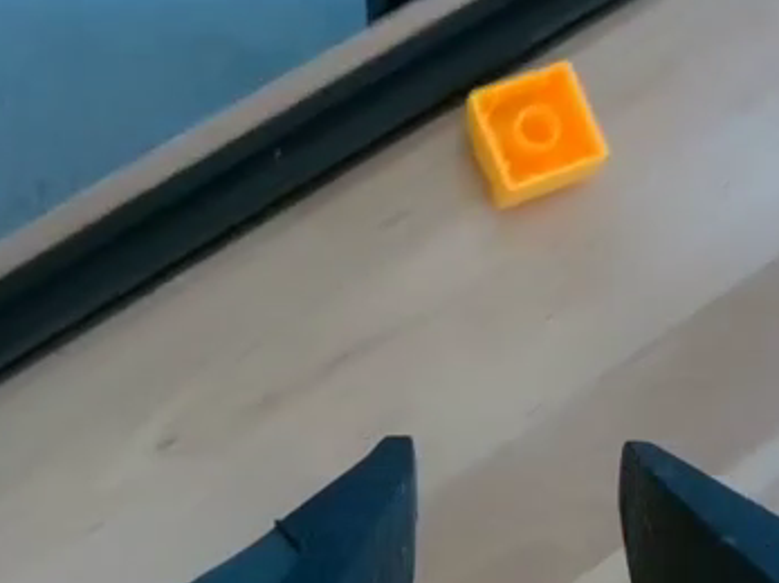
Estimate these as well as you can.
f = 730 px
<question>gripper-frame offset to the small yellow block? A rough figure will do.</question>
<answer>2 cm to the right, 4 cm up, 13 cm forward.</answer>
